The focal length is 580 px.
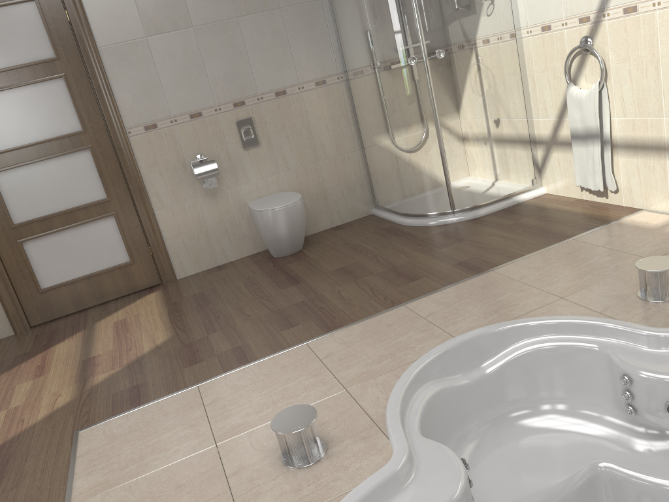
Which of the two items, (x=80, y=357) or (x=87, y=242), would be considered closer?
(x=80, y=357)

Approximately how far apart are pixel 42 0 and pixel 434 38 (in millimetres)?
2340

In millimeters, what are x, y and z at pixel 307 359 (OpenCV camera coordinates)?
(-114, 459, 2445)

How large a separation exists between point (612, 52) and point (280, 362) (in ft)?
7.63

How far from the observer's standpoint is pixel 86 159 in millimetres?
3718

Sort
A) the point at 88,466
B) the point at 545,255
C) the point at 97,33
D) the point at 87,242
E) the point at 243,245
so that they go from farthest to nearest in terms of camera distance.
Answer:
1. the point at 243,245
2. the point at 87,242
3. the point at 97,33
4. the point at 545,255
5. the point at 88,466

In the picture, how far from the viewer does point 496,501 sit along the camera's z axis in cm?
199

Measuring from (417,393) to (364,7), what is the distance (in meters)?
2.50

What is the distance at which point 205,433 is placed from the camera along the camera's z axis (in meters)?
2.09

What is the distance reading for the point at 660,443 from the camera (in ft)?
6.61

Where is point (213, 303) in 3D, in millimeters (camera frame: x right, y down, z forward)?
(-711, 308, 3397)

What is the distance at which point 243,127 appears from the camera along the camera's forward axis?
3983 millimetres

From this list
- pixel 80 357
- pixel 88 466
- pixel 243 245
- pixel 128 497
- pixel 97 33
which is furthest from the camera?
pixel 243 245

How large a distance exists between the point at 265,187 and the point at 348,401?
2.35m

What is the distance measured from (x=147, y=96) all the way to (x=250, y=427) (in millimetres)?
2505

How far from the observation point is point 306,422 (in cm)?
177

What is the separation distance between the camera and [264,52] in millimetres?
3937

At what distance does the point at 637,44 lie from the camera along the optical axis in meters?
2.87

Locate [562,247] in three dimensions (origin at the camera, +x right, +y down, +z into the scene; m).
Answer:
(1.15, -0.02, 2.94)

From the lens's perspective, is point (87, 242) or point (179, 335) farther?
point (87, 242)

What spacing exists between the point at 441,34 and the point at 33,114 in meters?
2.53

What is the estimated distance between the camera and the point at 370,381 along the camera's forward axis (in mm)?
2163

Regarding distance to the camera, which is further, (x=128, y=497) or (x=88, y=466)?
(x=88, y=466)
